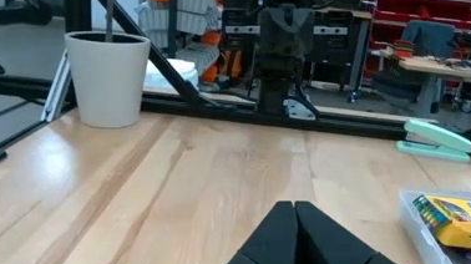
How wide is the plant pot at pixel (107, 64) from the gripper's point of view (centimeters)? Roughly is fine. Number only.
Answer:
11
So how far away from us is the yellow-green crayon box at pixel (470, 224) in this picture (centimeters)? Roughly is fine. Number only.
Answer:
39
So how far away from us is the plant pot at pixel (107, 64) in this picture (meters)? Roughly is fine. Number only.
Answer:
0.60
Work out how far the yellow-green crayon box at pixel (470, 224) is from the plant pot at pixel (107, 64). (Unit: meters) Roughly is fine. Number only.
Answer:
0.52
